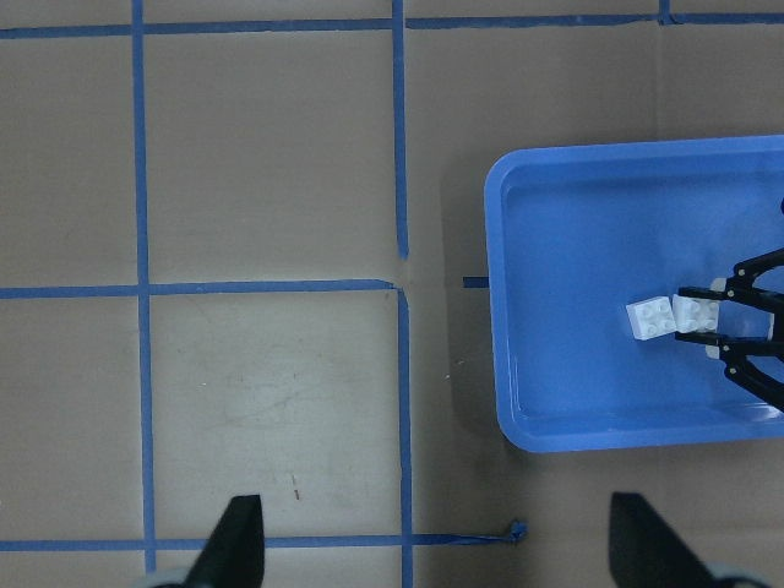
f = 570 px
How big is the sideways gap from the hand to the block at pixel (652, 319), and which way in cm? No need to be exact. Use signs: + is right.
Answer:
+21
How much further along its pointing direction must the tool tip go to reach the level of the block at pixel (652, 319) in cm? No need to be exact.
Answer:
35
